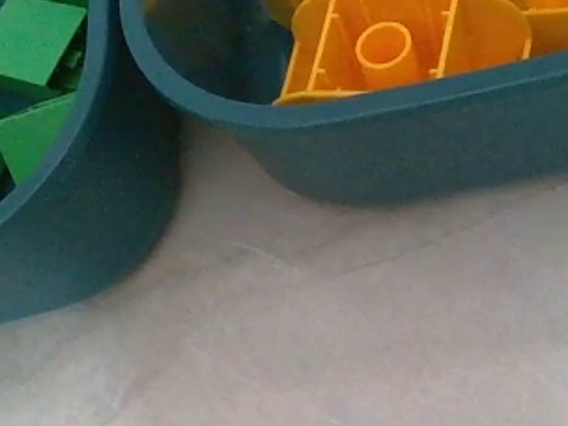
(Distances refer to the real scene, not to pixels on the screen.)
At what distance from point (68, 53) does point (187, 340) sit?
0.110 metres

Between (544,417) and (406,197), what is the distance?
6.5cm

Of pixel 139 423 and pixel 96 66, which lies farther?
pixel 139 423

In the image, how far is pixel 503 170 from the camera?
0.182 meters

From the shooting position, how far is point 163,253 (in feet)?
0.745

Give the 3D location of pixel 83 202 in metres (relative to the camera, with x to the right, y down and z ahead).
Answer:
(-0.049, -0.002, 0.181)

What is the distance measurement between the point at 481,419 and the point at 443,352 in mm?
20

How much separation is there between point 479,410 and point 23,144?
151mm

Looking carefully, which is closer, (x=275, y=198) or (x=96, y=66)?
(x=96, y=66)

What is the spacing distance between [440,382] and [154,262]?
0.312 ft

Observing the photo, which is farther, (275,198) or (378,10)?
(275,198)

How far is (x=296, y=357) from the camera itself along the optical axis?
0.198 meters

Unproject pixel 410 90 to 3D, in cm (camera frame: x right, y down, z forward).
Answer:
(2.4, -2.3, 14.4)

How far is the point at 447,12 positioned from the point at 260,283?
0.287 ft

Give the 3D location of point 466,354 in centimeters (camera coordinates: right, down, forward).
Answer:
(4.7, 3.6, 18.4)

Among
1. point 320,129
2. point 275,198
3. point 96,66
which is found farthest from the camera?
point 275,198

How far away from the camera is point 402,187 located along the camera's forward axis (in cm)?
18.8

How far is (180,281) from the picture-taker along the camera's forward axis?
8.69 inches

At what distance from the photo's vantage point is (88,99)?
0.170m

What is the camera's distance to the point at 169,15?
0.191 meters

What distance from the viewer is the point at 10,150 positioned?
22.6 centimetres

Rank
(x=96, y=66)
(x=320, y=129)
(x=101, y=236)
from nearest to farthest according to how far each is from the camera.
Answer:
(x=320, y=129), (x=96, y=66), (x=101, y=236)

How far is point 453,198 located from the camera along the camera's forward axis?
8.04 inches
